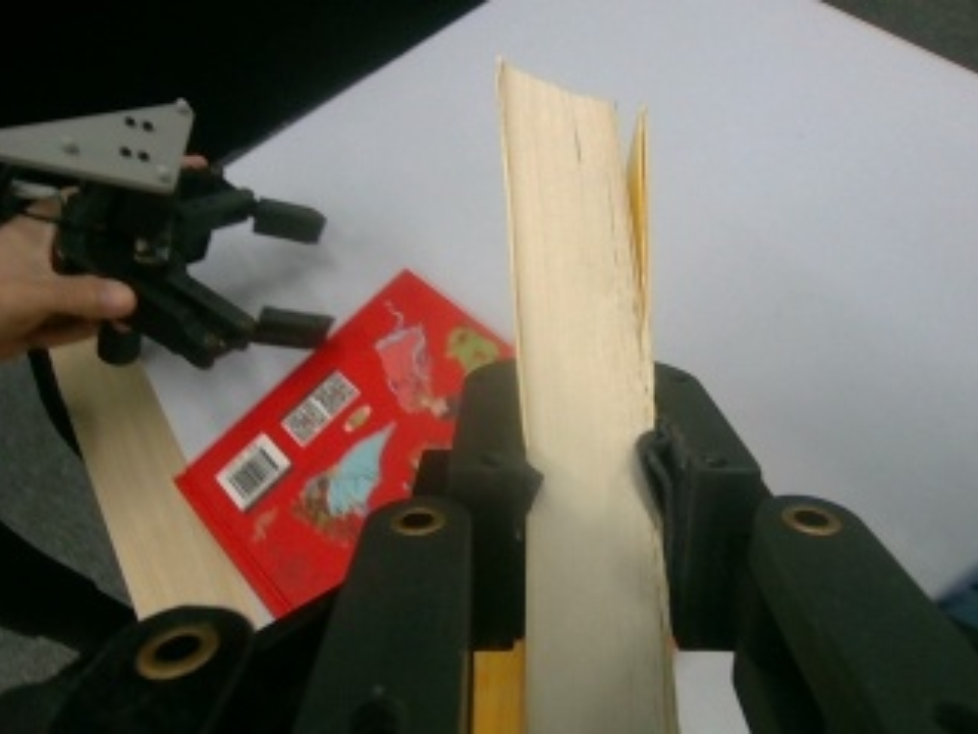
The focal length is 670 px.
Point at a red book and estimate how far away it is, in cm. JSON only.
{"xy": [310, 466], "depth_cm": 34.4}
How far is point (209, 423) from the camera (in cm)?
38.3
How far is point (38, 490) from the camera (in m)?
1.18
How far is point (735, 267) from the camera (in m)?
0.36
